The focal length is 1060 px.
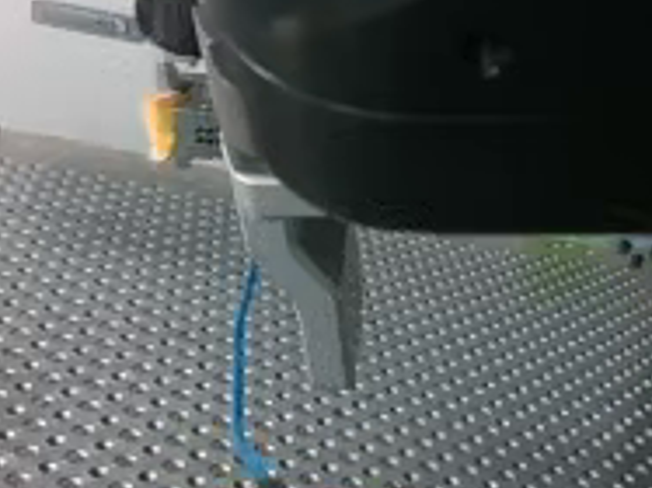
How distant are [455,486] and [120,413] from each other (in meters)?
0.160

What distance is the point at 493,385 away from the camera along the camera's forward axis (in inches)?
23.49

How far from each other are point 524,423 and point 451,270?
0.645 ft

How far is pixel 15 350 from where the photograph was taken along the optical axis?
0.537 metres

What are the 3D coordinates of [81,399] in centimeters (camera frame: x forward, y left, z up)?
(50.8, 11.2, -7.3)

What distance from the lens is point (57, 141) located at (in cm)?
81.4

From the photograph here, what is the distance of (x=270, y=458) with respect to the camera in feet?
1.610

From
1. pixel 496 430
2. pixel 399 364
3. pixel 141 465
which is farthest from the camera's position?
pixel 399 364

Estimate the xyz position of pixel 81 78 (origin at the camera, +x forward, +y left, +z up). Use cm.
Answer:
(118.5, 25.5, 17.4)

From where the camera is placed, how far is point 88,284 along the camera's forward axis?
0.615 metres

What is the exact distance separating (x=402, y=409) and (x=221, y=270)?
16.9 centimetres

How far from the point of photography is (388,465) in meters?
0.506

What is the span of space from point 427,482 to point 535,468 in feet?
0.213

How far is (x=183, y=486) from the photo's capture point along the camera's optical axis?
46.1 cm

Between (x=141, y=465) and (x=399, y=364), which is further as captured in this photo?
(x=399, y=364)

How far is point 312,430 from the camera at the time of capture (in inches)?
20.43

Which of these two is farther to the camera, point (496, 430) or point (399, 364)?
point (399, 364)

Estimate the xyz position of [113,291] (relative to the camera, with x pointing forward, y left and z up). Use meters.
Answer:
(0.615, 0.118, -0.027)

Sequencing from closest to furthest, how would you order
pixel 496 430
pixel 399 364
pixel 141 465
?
pixel 141 465 < pixel 496 430 < pixel 399 364

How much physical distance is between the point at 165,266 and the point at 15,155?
7.03 inches

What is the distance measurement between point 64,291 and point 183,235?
116 mm

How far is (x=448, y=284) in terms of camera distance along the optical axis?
0.719 m
